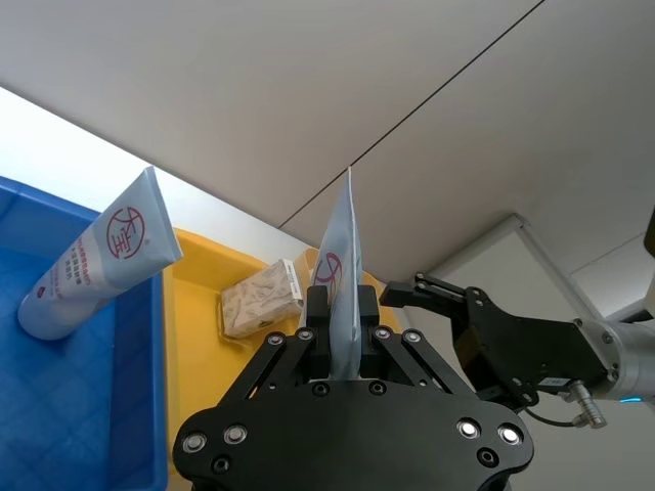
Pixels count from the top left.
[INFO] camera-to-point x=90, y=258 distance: 324 millimeters.
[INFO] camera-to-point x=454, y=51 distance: 640 millimeters.
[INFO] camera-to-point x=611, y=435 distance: 790 millimeters.
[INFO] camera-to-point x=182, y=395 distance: 460 millimeters.
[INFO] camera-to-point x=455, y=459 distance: 101 millimeters.
